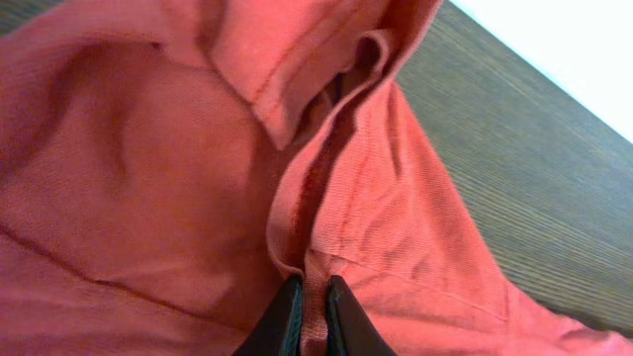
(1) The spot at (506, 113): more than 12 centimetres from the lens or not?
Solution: yes
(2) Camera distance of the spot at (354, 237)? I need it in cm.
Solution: Estimated at 11.0 centimetres.
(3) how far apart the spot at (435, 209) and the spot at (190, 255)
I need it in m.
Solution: 0.094 metres
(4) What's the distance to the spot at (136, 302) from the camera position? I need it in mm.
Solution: Close to 82 millimetres.
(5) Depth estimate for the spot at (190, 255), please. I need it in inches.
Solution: Somewhere near 3.5 inches.
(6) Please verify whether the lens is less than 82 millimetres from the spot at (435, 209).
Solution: no
